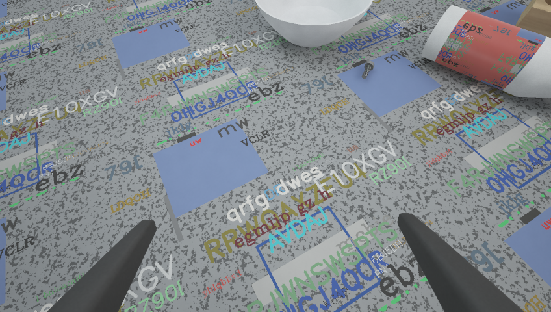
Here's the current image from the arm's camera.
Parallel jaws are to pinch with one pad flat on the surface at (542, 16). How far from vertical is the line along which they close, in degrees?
90
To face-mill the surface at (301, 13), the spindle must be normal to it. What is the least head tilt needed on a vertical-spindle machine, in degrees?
0
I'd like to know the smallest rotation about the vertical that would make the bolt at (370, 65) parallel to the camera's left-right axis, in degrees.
63
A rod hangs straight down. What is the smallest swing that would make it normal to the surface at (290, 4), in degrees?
50
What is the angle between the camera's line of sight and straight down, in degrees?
32
